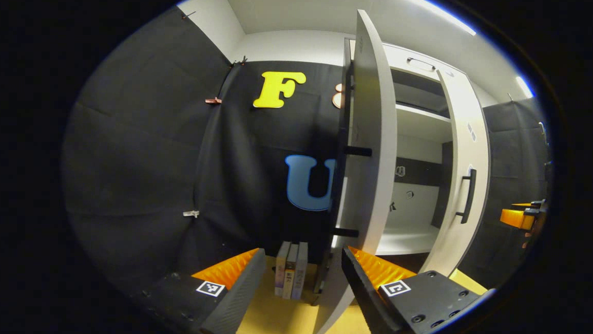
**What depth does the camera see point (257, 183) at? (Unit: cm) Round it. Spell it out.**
eighty-four centimetres

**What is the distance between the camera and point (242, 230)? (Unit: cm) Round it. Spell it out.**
eighty-two centimetres

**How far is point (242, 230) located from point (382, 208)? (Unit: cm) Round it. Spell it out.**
eighty-seven centimetres

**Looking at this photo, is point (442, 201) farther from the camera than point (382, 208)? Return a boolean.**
true

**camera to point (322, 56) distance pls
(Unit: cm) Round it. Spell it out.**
eighty-nine centimetres

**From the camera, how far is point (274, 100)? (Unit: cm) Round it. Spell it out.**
eighty-seven centimetres

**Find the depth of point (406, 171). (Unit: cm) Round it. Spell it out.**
fifty-seven centimetres

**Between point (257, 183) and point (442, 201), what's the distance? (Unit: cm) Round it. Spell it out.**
ninety centimetres

